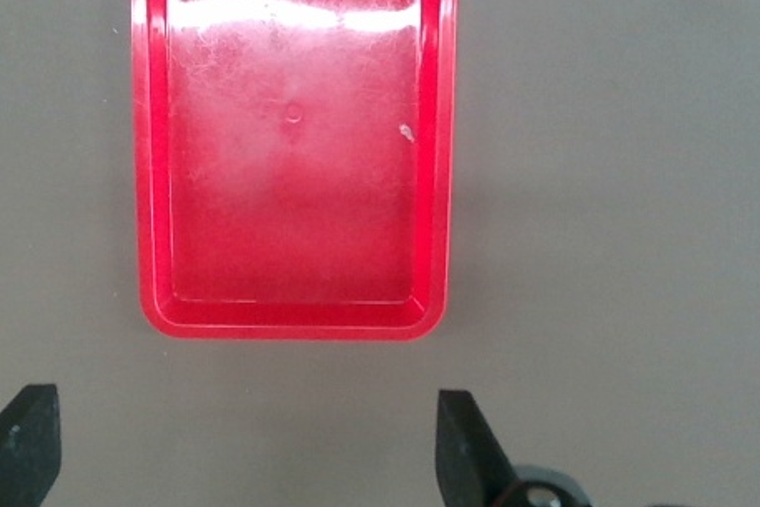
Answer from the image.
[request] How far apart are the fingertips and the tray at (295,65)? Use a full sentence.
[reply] The tray at (295,65) is located 42.0 cm from the end effector's fingertips.
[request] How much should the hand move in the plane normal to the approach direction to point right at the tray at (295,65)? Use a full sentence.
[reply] Aligning the claw with the tray at (295,65) in the tool frame takes 1.3 cm to the right and 10.2 cm up.
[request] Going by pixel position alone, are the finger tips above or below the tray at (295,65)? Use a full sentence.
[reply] The finger tips appear below the tray at (295,65) in the photo.
